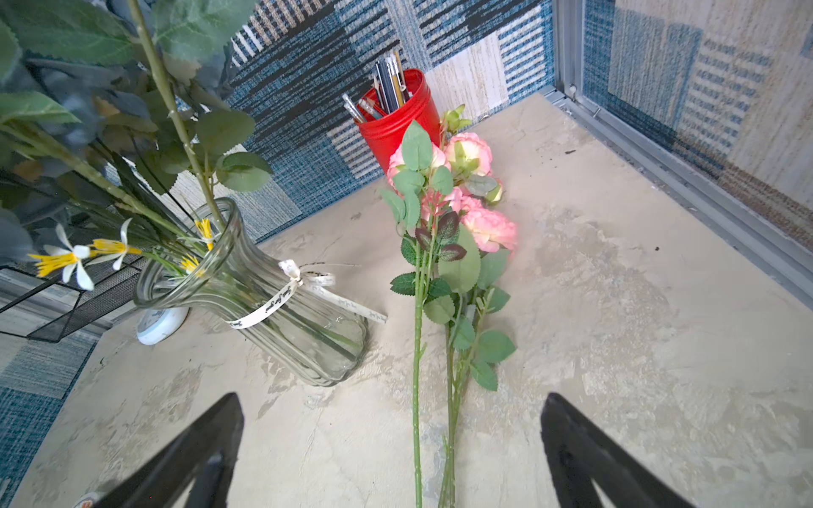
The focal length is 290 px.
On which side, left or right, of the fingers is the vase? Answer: left
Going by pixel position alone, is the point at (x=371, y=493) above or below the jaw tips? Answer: below
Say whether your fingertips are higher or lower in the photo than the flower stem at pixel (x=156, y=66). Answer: lower
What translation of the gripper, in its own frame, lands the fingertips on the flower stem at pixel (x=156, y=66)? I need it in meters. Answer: 0.145 m left, 0.104 m up, 0.130 m forward
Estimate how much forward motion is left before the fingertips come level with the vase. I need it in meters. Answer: 0.172 m
